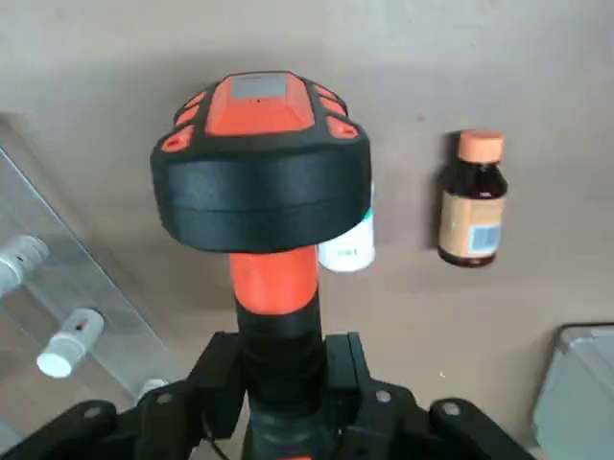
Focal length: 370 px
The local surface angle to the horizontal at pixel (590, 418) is 89°.
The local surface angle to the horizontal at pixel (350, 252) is 4°.
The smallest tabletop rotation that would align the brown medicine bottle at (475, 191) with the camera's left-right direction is 88°.
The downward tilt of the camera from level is 63°.
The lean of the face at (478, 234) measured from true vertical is 84°.
